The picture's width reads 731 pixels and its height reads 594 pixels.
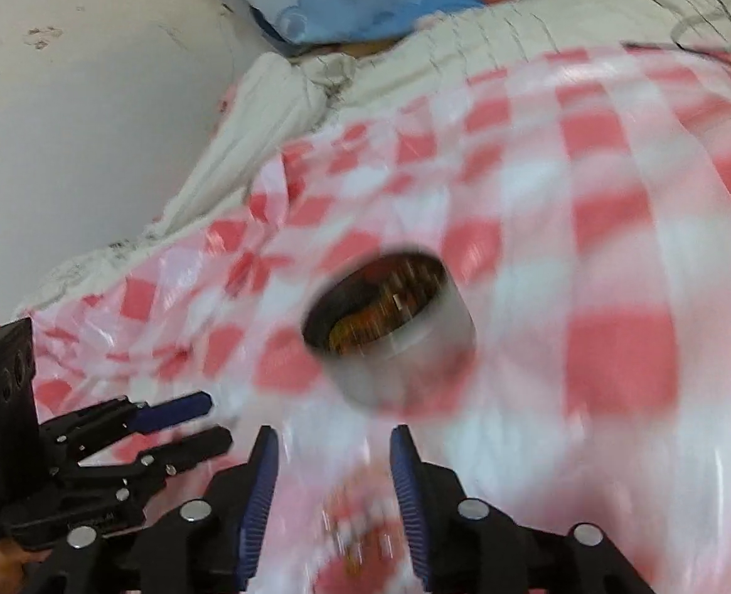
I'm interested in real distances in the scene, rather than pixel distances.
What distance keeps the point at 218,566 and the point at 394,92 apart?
2.482 feet

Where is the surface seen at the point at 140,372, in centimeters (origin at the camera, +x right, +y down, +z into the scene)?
(-27.7, 8.8, 41.3)

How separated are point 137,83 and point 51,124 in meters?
0.30

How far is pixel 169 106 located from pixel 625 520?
129.9 centimetres

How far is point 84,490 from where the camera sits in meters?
0.13

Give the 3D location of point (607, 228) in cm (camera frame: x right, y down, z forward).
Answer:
(14.7, -4.5, 19.9)

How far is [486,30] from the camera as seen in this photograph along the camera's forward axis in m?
0.57

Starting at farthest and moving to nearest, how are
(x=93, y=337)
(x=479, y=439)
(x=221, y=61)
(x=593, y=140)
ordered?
(x=221, y=61) → (x=93, y=337) → (x=593, y=140) → (x=479, y=439)

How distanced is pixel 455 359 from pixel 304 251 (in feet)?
0.76

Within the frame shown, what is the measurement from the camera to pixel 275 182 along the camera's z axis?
1.688 ft

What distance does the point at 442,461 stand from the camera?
0.17m

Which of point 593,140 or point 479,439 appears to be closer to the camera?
point 479,439

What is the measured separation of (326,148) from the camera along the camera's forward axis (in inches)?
22.25

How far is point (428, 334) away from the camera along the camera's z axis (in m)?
0.20

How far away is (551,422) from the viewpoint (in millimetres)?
148

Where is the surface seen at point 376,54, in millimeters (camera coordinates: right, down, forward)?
(39, -597, 816)

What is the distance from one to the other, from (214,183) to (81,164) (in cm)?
48.6

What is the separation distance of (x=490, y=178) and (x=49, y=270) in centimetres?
92.6

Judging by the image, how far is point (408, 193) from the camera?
371 mm

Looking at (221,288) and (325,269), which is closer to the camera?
(325,269)

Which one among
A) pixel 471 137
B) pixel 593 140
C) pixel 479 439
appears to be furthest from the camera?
pixel 471 137

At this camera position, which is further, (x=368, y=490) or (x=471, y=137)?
(x=471, y=137)

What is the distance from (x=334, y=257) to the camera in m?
0.34
